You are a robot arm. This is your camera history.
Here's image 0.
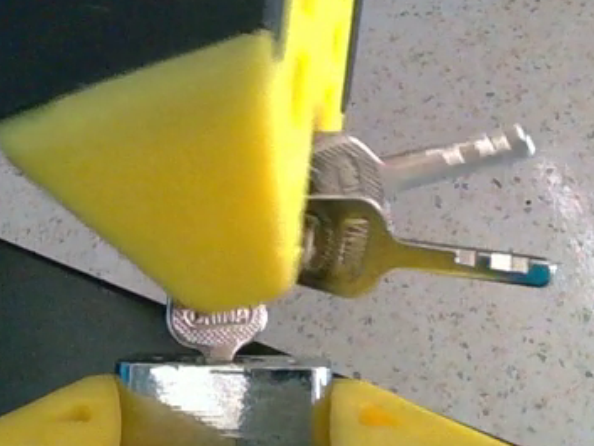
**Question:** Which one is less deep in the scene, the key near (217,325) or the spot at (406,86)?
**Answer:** The key near (217,325).

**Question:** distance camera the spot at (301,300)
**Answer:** About 29.8cm.

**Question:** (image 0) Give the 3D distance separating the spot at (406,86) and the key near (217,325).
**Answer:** About 26.8cm.

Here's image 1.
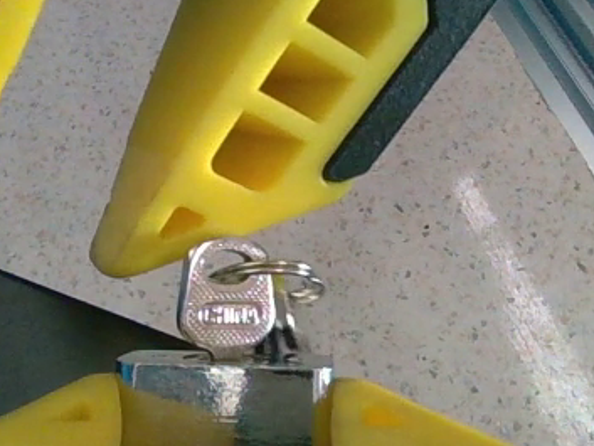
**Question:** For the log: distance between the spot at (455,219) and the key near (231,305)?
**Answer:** About 25.0cm.

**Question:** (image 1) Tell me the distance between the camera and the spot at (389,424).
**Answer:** About 8.2cm.

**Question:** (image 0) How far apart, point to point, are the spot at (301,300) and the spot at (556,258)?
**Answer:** About 11.1cm.

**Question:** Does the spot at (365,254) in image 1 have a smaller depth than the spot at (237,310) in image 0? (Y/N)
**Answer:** N.

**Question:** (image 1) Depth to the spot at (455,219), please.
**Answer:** About 32.7cm.

